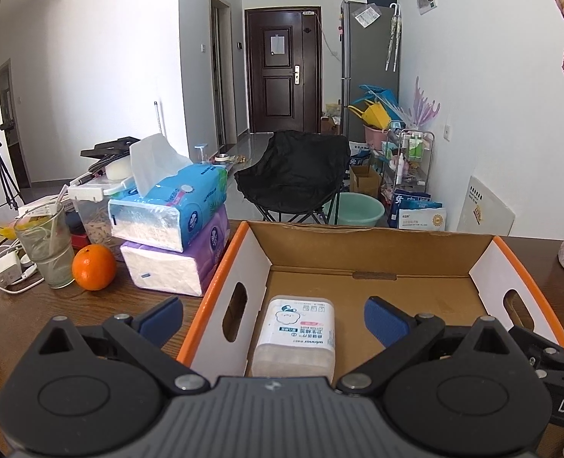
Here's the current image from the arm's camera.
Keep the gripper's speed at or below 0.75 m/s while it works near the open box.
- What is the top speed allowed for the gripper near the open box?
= 0.75 m/s
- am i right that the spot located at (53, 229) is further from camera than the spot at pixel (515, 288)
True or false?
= True.
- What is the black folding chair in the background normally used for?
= Sitting on
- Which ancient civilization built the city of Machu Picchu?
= The Inca
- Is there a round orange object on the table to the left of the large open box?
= Yes, a round orange object is on the table to the left of the box.
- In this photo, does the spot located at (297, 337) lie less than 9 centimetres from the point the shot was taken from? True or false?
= False.
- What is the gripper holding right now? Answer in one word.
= Nothing
